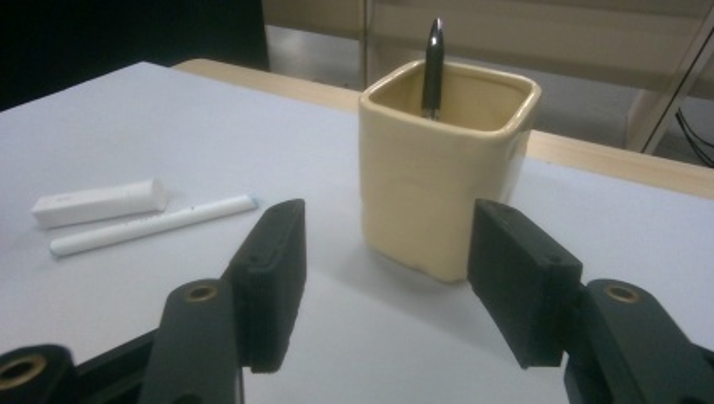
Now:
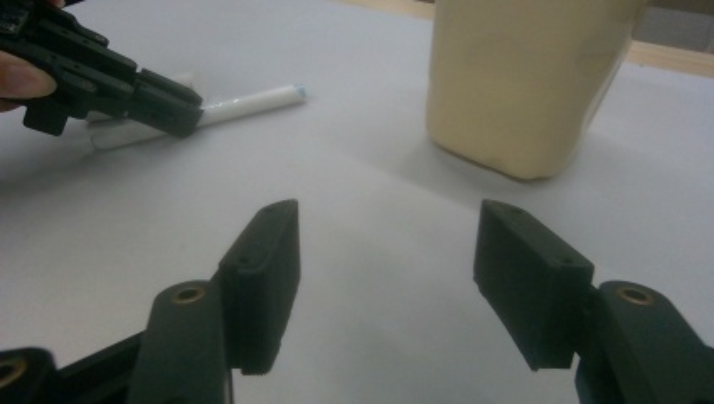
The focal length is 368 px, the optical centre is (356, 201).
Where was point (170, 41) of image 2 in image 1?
[134, 141]
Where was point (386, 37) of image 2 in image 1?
[334, 137]
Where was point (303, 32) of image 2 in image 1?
[260, 132]
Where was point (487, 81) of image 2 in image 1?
[405, 206]
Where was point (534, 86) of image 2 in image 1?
[442, 213]
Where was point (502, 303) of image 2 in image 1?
on the gripper
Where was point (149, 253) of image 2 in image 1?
hidden
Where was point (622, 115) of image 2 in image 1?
[532, 211]
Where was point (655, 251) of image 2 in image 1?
hidden
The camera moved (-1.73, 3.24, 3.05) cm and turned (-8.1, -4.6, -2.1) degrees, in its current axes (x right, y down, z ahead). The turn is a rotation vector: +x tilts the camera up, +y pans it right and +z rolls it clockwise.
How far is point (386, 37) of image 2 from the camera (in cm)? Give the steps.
Same point in image 1: (334, 137)
Lens distortion: small
Corrected for the turn = (334, 137) rotated by (8.1, 4.6, 2.1) degrees = (367, 82)
Shift in y = 82 - 37 = 45 px
Pixels from centre = 82 - 201 = -119 px
Depth = (focal length * move down - pixels from centre * move ahead) / shift = (368 * 3.24 - (-119) * 3.05) / 45 = (1192.32 - (-362.95)) / 45 = 1555.27 / 45 = 34.6 cm
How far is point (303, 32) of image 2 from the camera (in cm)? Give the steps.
Same point in image 1: (260, 132)
Lens distortion: small
Corrected for the turn = (260, 132) rotated by (8.1, 4.6, 2.1) degrees = (292, 75)
Shift in y = 75 - 32 = 43 px
Pixels from centre = 75 - 201 = -126 px
Depth = (focal length * move down - pixels from centre * move ahead) / shift = (368 * 3.24 - (-126) * 3.05) / 43 = (1192.32 - (-384.3)) / 43 = 1576.62 / 43 = 36.7 cm
